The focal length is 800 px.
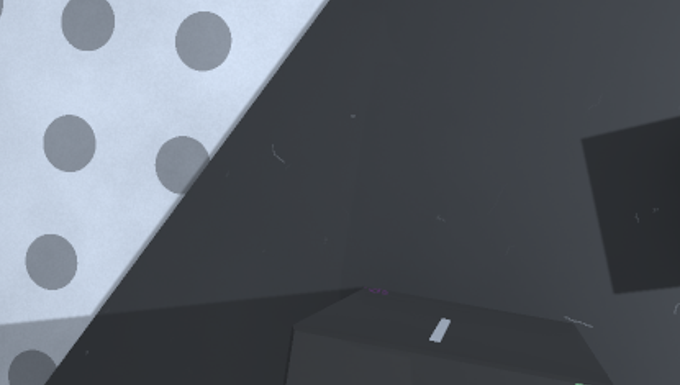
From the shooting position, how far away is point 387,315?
0.18m

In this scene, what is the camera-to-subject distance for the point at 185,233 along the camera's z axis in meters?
0.25

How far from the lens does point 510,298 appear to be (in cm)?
22.9

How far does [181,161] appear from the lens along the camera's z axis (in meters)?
0.25

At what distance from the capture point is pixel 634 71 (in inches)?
8.82

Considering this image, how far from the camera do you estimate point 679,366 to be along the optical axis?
21.9 cm

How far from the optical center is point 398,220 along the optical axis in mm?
236
